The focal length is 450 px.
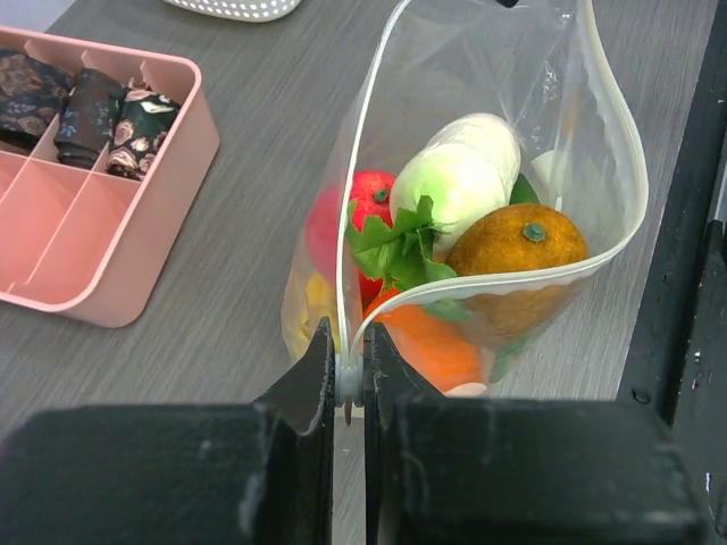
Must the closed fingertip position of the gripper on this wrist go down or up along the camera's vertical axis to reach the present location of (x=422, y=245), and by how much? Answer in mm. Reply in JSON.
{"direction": "up", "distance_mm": 31}

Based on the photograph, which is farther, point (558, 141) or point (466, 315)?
point (558, 141)

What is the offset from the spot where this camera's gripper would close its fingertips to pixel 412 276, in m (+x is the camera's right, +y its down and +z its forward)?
(0.023, -0.018, 0.037)

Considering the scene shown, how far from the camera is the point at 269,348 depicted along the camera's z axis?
0.368 metres

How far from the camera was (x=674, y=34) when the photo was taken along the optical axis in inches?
19.10

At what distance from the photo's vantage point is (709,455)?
1.067ft

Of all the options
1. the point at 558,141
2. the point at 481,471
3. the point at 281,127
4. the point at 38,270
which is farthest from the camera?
the point at 281,127

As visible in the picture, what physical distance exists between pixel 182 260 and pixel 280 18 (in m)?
0.312

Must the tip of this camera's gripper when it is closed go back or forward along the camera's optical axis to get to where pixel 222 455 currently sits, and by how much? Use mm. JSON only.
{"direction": "back", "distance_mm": 118}

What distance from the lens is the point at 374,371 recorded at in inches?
3.94

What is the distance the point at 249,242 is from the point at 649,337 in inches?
13.96

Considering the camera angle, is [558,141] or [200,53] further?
[200,53]

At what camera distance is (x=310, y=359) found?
4.27 inches

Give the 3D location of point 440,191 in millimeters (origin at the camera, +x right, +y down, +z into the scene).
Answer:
(35, -38, 205)

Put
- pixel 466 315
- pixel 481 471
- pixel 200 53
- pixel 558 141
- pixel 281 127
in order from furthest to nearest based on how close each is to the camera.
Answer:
pixel 200 53
pixel 281 127
pixel 558 141
pixel 466 315
pixel 481 471

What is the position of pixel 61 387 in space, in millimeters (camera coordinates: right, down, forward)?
(-248, 93, 362)

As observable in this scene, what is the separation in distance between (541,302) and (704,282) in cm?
30.4

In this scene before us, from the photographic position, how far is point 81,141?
0.362 meters

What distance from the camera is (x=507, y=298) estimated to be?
162 millimetres

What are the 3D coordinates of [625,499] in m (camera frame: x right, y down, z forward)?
(0.018, 0.015, 0.030)

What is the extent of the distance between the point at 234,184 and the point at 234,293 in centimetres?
11.2

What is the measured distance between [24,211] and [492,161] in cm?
38.7

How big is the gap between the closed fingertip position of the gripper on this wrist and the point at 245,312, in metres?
0.252

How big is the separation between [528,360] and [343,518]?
0.185 meters

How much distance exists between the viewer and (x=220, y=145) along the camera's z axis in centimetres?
44.8

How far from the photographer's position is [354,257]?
0.183 metres
